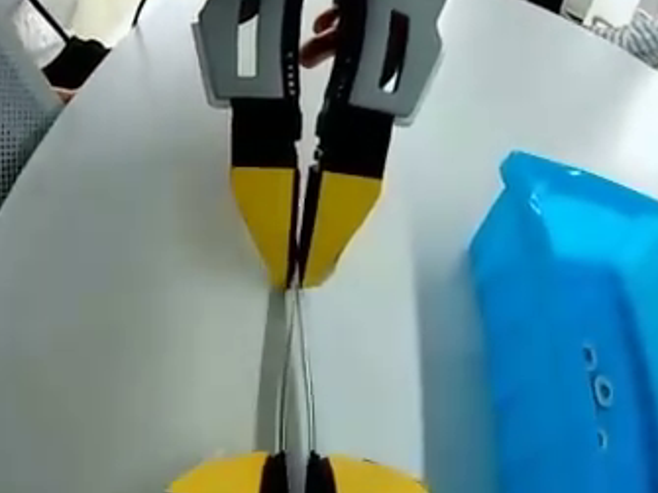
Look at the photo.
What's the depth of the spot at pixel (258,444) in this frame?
119 millimeters
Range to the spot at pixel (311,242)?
142 millimeters
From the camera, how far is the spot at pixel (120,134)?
193 millimeters
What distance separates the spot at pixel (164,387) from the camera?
124 millimeters
